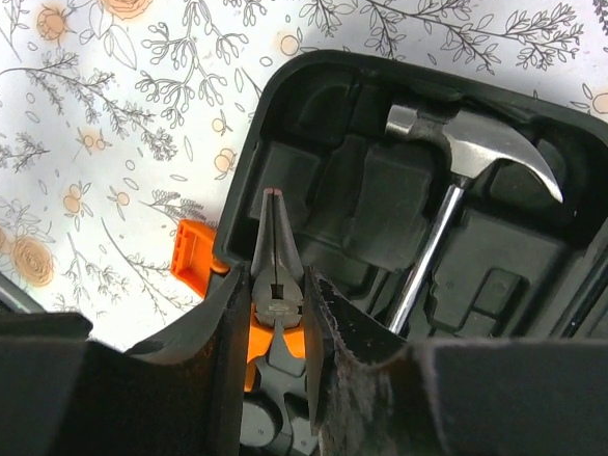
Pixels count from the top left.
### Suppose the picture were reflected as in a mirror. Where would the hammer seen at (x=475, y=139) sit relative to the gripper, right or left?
left

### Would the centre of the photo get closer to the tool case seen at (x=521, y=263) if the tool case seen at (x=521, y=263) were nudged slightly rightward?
no

